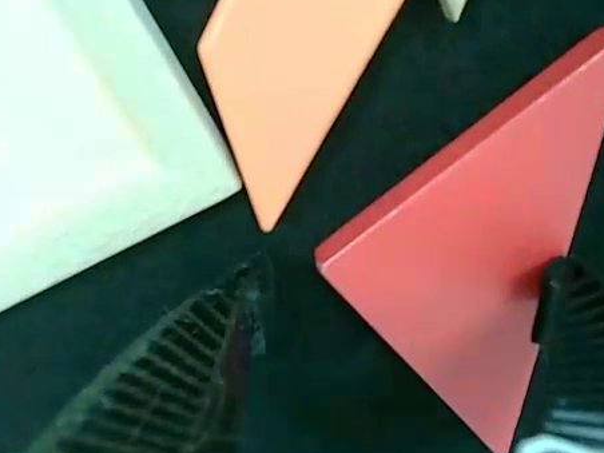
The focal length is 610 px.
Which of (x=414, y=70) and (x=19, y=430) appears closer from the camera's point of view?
(x=414, y=70)

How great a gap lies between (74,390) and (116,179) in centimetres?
5.1

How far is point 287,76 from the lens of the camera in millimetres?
102

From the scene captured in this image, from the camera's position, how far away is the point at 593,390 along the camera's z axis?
0.288 ft

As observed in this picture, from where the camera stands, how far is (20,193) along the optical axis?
0.373 feet

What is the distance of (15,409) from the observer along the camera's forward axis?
0.134 m

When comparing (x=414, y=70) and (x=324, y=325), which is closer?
(x=414, y=70)

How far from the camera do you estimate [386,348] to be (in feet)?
0.445

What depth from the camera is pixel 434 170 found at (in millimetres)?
116

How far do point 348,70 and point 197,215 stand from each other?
1.59 inches

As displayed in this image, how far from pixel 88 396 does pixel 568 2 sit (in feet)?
0.340

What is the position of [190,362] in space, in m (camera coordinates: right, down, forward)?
(-0.018, 0.022, 0.098)

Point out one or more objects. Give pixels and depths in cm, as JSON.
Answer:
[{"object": "red triangle", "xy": [491, 245], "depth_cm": 12.4}]

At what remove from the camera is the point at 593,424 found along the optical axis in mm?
83

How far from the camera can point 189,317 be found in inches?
4.21

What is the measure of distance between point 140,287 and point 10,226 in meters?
0.027

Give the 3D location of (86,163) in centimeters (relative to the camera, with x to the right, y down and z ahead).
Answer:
(-3.9, -1.2, 11.2)
